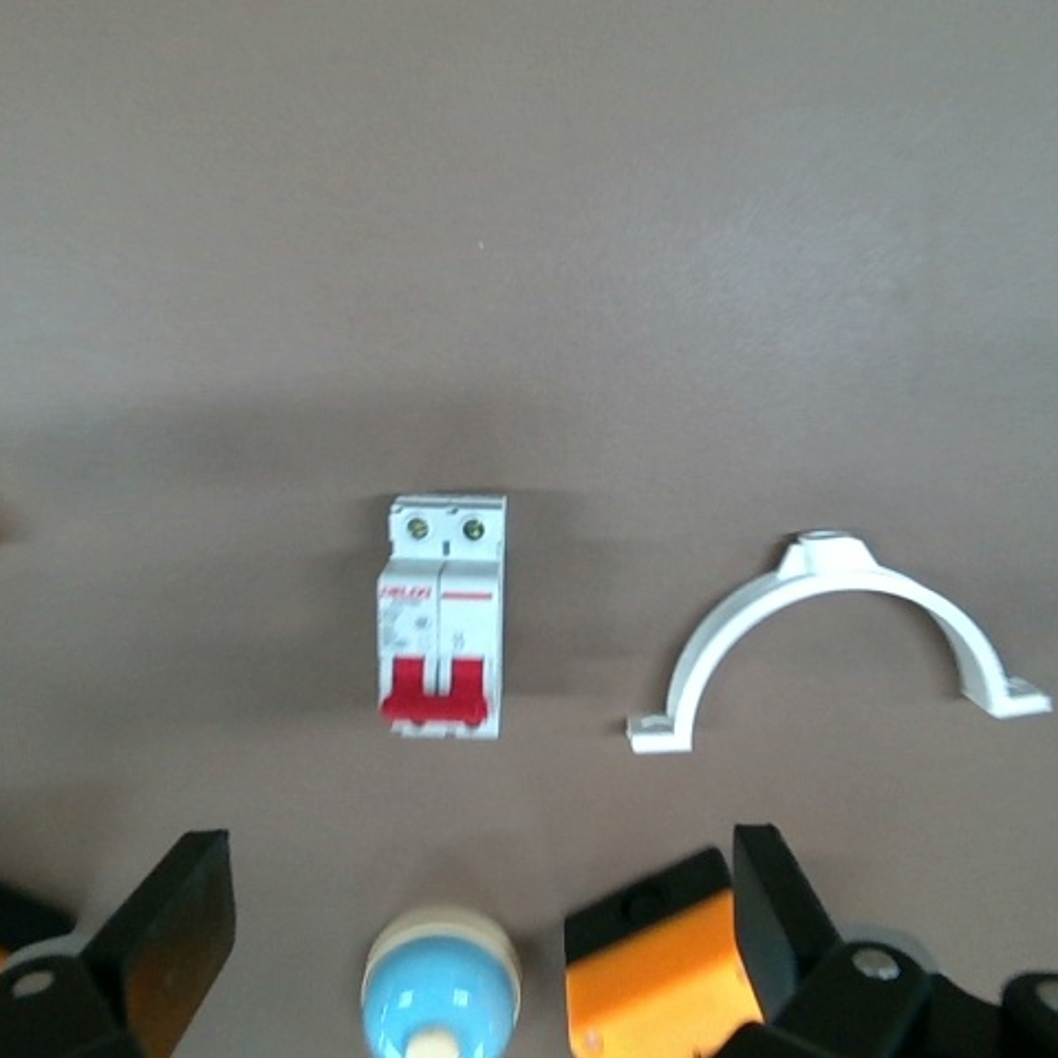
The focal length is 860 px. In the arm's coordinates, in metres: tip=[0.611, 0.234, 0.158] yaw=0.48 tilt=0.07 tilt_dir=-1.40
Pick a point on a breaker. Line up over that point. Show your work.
Breaker: at (441, 578)
Where the gripper would land: (507, 662)
Offset right in the picture ≈ -0.019 m
Offset up in the picture ≈ 0.029 m
Picture right, in the arm's axes = (cos(yaw), sin(yaw)) = (cos(0.48), sin(0.48)) = (0.887, 0.462)
Picture up, in the arm's axes = (-sin(yaw), cos(yaw)) = (-0.462, 0.887)
Move = offset right × picture right + offset up × picture up = -0.019 × (0.887, 0.462) + 0.029 × (-0.462, 0.887) = (-0.030, 0.017) m
New position = tip + move = (0.611, 0.234) + (-0.030, 0.017) = (0.581, 0.251) m
Distance to move = √((-0.030)² + 0.017²) = 0.034 m
Already lined up (within 0.02 m)? 0.034 ≥ 0.02, so no
